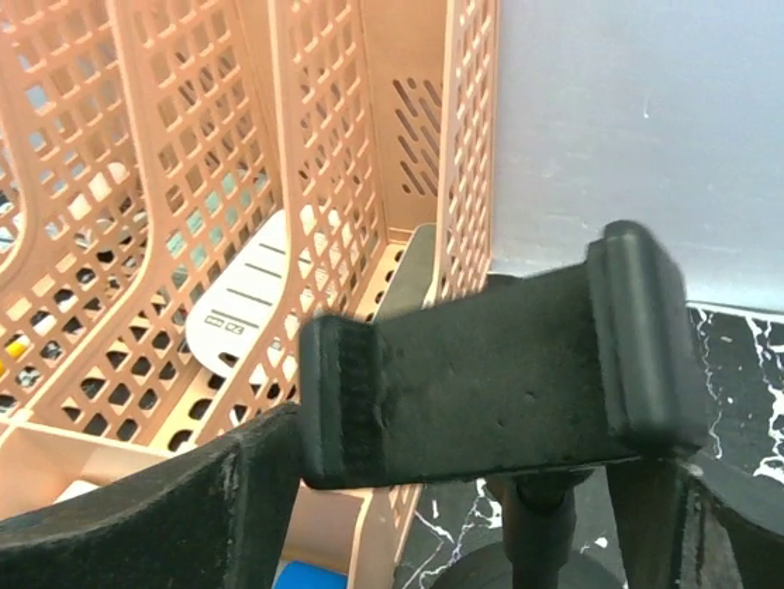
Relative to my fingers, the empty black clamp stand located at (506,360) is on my right.
